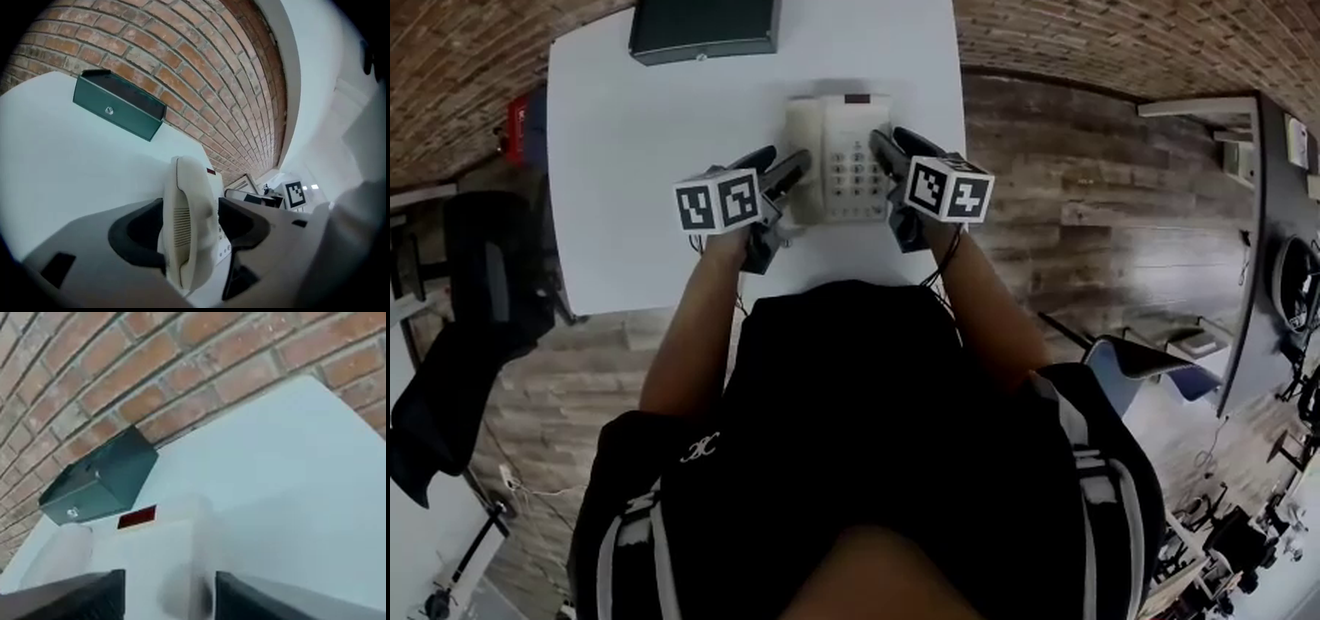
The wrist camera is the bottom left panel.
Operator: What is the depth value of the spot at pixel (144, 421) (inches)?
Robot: 17.2 in
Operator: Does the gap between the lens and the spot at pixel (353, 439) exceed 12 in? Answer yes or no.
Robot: no
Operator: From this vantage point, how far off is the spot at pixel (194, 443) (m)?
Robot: 0.388 m
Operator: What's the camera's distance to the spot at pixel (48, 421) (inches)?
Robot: 18.3 in
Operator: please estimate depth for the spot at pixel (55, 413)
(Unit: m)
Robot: 0.449 m
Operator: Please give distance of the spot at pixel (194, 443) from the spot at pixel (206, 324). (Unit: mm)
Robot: 196 mm
